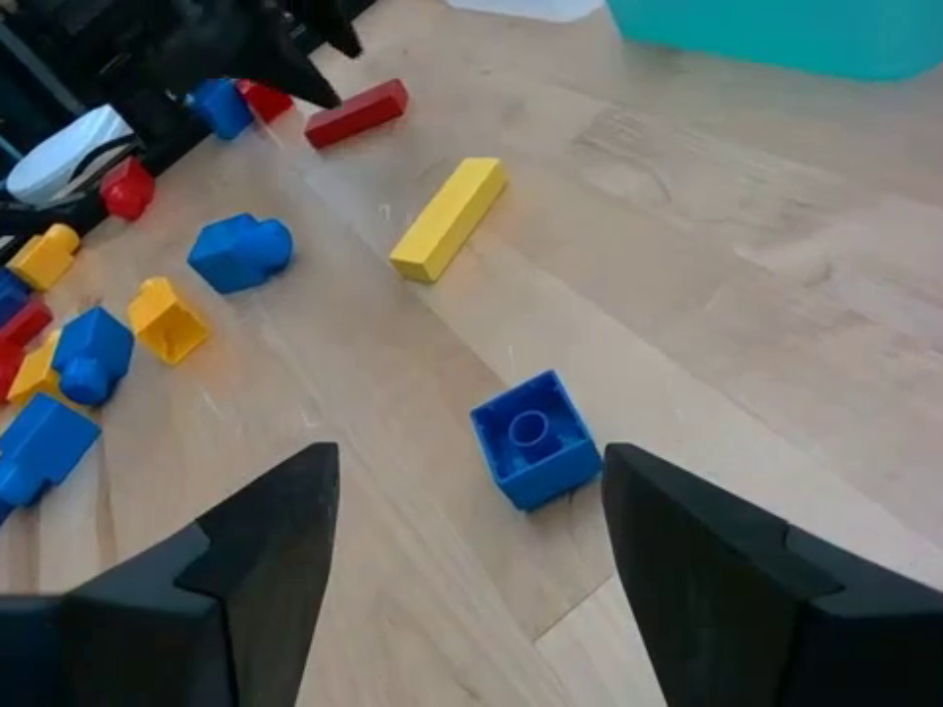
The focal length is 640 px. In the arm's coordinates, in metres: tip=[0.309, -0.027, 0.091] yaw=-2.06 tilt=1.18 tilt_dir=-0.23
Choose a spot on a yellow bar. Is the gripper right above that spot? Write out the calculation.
Yellow bar: pixel (431, 244)
Spot straight below the gripper: (645, 642)
Gap right in the picture ≈ -0.051 m
Gap up in the picture ≈ 0.183 m
Picture right, in the arm's axes = (cos(yaw), sin(yaw)) = (cos(-2.06), sin(-2.06)) = (-0.470, -0.883)
Picture up, in the arm's axes = (-sin(yaw), cos(yaw)) = (0.883, -0.470)
Move = gap right * picture right + gap up * picture up = -0.051 * (-0.470, -0.883) + 0.183 * (0.883, -0.470) = (0.186, -0.041) m
Target = tip + move = (0.309, -0.027) + (0.186, -0.041) = (0.495, -0.068) m
Distance to move = sqrt(0.186^2 + (-0.041)^2) = 0.190 m
Lined up (within 0.02 m)? 0.190 >= 0.02, so no
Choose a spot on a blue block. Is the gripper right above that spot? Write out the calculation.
Blue block: pixel (539, 448)
Spot straight below the gripper: (645, 642)
Gap right in the picture ≈ -0.014 m
Gap up in the picture ≈ 0.055 m
Picture right, in the arm's axes = (cos(yaw), sin(yaw)) = (cos(-2.06), sin(-2.06)) = (-0.470, -0.883)
Picture up, in the arm's axes = (-sin(yaw), cos(yaw)) = (0.883, -0.470)
Move = gap right * picture right + gap up * picture up = -0.014 * (-0.470, -0.883) + 0.055 * (0.883, -0.470) = (0.055, -0.013) m
Target = tip + move = (0.309, -0.027) + (0.055, -0.013) = (0.364, -0.040) m
Distance to move = sqrt(0.055^2 + (-0.013)^2) = 0.057 m
Lined up (within 0.02 m)? 0.057 >= 0.02, so no
